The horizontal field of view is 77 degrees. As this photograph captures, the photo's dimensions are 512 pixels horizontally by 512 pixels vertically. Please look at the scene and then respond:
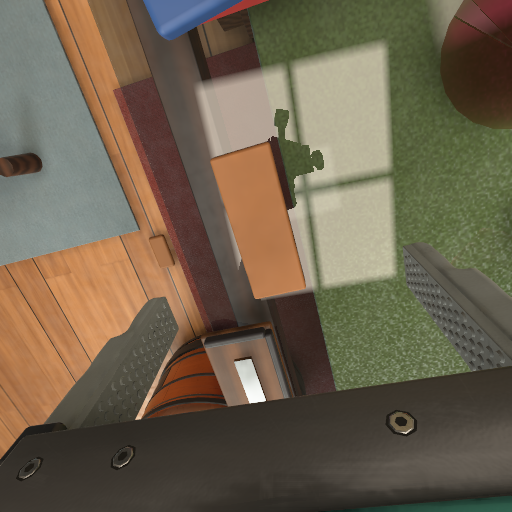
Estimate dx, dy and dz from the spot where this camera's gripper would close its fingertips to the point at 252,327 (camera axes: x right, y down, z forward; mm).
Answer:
(-16, 68, 229)

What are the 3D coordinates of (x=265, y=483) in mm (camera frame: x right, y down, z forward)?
(1, 35, 49)

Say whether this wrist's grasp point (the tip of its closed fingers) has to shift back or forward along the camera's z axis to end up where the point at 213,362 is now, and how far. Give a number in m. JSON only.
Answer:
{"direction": "forward", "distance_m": 0.251}

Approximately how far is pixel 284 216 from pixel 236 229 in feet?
0.168

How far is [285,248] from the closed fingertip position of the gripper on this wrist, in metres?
0.188

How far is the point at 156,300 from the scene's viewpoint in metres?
0.154

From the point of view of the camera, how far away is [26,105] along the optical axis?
3.418ft

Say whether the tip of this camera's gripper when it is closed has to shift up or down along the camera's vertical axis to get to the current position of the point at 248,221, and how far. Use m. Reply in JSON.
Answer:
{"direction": "up", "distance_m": 0.052}

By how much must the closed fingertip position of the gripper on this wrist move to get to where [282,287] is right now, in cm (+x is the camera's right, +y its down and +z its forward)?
(1.7, 1.9, 20.4)

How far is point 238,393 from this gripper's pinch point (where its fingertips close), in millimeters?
316

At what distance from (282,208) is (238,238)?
2.20 inches

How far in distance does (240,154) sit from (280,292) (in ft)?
0.501

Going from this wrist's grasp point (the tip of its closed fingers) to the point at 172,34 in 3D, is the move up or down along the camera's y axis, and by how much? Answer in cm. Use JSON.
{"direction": "up", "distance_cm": 18.3}

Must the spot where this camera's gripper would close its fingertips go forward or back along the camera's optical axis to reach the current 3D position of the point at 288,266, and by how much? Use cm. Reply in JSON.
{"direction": "forward", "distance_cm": 19.4}

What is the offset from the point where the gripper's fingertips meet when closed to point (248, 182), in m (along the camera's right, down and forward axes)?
(-0.019, -0.088, 0.162)

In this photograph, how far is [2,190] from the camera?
1160 millimetres

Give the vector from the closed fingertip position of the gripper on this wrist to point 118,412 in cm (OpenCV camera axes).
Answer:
(-5.7, 3.5, -4.6)

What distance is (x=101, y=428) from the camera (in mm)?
69

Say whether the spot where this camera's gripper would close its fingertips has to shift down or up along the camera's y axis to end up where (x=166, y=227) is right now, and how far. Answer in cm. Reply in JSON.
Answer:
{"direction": "up", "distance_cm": 12.0}

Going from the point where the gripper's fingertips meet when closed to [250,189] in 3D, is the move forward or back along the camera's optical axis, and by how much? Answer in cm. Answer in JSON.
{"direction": "forward", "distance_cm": 16.5}
